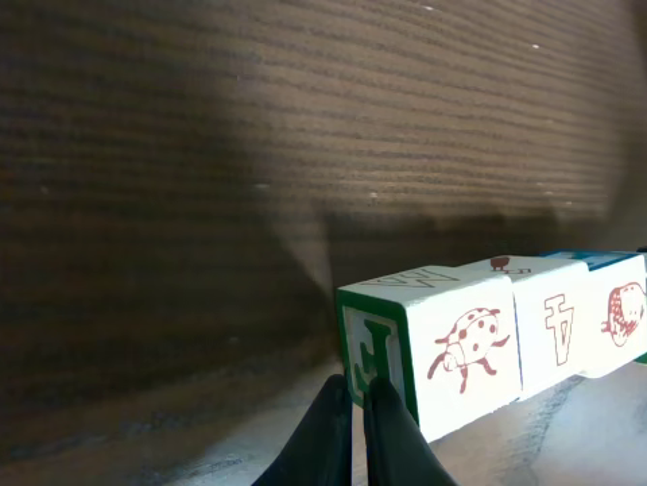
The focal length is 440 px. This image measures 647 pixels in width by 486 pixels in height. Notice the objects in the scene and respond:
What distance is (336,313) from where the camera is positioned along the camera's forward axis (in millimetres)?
108

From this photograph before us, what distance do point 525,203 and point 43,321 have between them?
13.6cm

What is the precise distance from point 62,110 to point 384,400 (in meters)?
0.077

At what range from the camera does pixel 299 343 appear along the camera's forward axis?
0.104 metres

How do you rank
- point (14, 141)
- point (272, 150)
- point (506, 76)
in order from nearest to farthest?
point (14, 141)
point (272, 150)
point (506, 76)

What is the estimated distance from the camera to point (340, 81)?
0.108m

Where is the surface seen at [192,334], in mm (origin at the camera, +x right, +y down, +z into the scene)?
(-27, 19, 92)

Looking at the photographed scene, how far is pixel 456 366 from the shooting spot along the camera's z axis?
88 millimetres

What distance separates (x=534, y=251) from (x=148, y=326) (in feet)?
0.404

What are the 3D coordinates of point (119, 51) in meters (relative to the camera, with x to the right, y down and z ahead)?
(-0.038, -0.036, 0.085)

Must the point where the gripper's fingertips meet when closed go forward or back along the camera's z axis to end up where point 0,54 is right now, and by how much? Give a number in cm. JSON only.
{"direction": "back", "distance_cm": 1.8}

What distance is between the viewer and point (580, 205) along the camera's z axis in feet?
0.526

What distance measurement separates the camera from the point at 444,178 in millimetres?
125

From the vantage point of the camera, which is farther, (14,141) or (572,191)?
(572,191)

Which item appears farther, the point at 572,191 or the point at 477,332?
the point at 572,191

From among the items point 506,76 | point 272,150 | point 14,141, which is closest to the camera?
point 14,141

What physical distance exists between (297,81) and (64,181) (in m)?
0.052

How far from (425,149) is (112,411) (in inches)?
3.81

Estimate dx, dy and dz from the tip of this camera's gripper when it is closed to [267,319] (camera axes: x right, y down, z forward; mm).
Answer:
(-20, -17, 5)

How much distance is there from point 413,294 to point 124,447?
0.063 metres

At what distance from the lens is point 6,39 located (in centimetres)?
7.7

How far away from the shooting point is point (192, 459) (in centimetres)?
9.2

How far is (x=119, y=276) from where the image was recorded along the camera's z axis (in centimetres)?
8.5

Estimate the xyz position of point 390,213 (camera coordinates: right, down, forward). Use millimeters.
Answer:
(18, -8, 116)

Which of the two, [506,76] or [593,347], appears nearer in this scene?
[593,347]

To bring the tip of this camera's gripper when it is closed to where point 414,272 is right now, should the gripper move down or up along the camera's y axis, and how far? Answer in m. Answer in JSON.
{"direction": "up", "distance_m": 0.026}

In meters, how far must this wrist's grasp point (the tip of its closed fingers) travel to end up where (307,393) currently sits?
0.015
